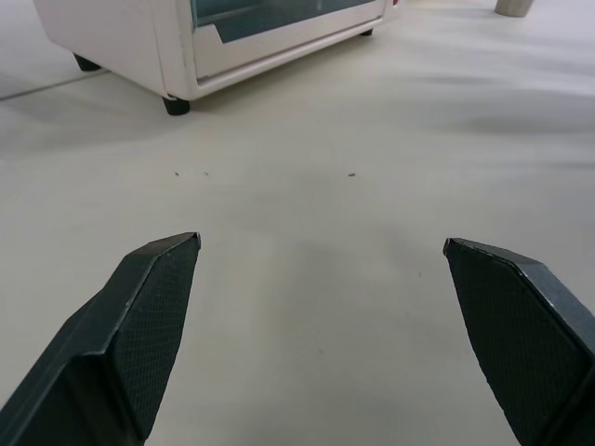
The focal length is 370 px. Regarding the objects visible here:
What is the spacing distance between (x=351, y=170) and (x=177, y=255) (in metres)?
0.154

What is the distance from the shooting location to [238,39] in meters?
0.250

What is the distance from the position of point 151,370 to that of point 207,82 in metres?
0.220

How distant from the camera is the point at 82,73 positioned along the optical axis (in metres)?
0.312

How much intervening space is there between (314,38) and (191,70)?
0.140m

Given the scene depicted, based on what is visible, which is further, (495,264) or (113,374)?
(495,264)

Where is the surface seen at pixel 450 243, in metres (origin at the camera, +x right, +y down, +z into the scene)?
(0.042, 0.005, 0.102)

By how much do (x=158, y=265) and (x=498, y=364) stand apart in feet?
0.239

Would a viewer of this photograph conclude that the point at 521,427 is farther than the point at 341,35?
No

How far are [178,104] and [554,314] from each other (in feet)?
0.850

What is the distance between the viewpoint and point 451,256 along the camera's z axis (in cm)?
10.0

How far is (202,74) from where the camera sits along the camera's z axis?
23.9 cm

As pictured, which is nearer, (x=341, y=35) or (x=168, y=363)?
(x=168, y=363)

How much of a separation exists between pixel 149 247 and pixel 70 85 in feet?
0.961

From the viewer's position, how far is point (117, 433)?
6.2 cm

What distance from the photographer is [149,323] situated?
6.7 centimetres

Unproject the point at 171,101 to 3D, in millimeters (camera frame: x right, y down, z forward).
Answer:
(-89, -88, 259)

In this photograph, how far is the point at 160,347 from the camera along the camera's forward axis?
0.236 feet

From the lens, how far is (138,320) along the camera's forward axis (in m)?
0.064

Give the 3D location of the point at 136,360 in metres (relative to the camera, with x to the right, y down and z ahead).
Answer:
(-0.028, 0.024, 0.063)

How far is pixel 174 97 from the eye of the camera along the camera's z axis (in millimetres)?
256

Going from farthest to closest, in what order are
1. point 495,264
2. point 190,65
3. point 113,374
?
point 190,65
point 495,264
point 113,374

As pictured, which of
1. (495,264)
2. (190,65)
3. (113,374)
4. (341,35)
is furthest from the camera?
(341,35)
